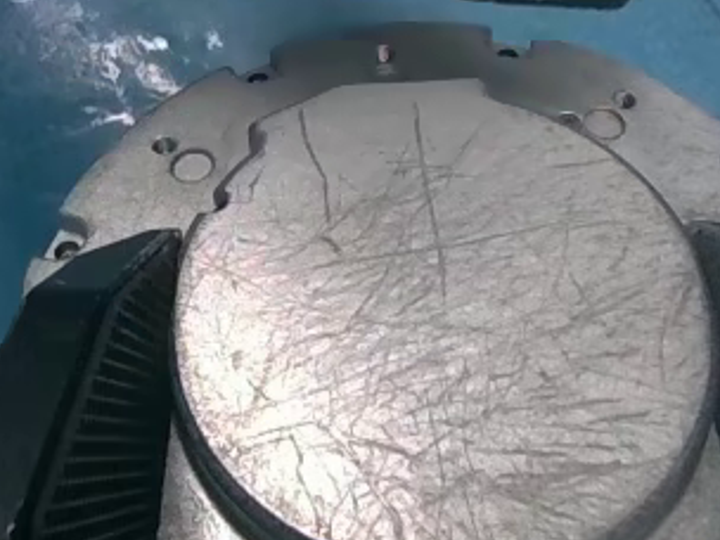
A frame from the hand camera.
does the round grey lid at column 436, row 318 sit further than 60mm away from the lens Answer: yes
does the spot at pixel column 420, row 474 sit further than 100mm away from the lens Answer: no
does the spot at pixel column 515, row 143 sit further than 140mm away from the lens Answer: no
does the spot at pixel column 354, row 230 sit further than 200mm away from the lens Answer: no
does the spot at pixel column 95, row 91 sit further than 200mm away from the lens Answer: no
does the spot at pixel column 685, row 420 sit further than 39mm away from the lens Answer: yes
